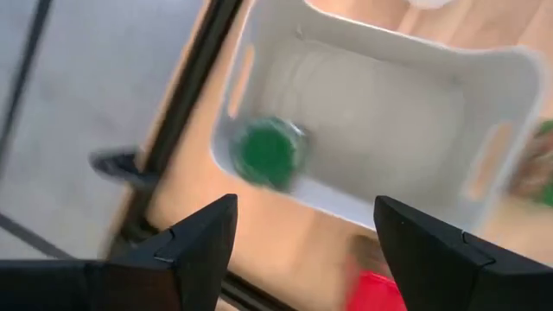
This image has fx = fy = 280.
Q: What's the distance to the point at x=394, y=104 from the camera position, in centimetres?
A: About 25.7 centimetres.
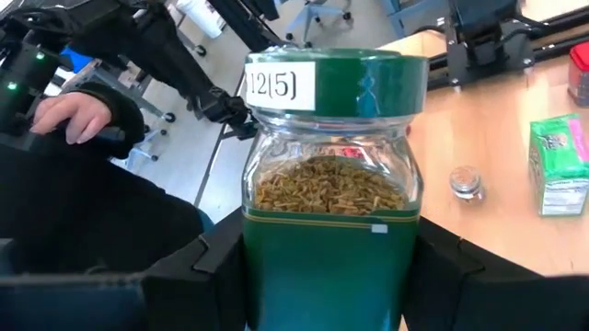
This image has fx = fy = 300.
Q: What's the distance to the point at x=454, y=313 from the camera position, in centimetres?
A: About 6.3 centimetres.
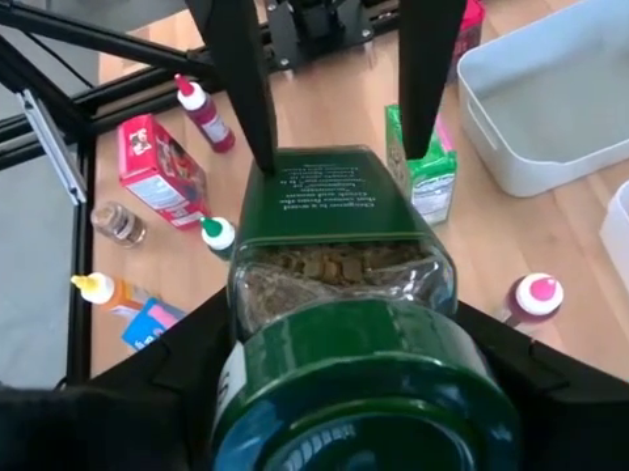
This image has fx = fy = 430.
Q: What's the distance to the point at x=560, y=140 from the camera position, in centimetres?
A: About 44.0 centimetres.
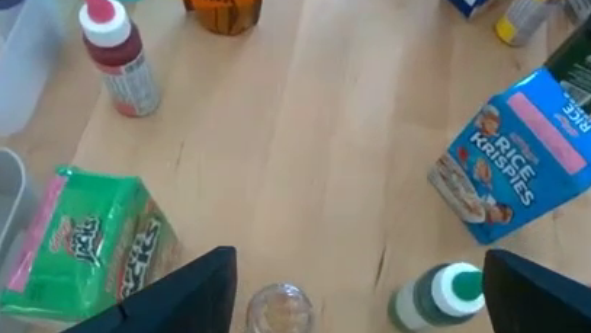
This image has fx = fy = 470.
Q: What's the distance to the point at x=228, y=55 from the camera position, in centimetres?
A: About 40.5 centimetres.
